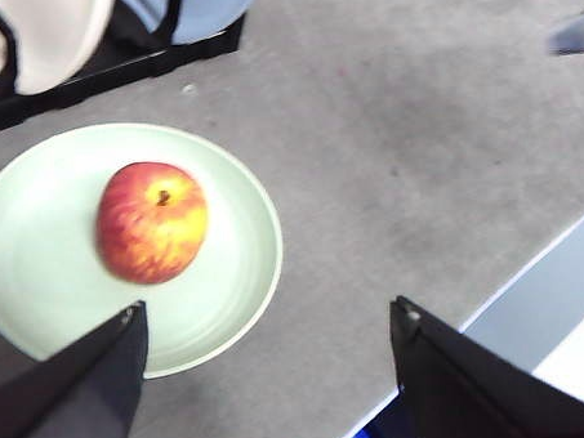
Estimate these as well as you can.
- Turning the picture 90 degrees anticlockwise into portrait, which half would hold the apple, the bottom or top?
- Bottom.
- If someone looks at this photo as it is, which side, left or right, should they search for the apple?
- Left.
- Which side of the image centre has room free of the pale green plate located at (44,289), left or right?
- Right.
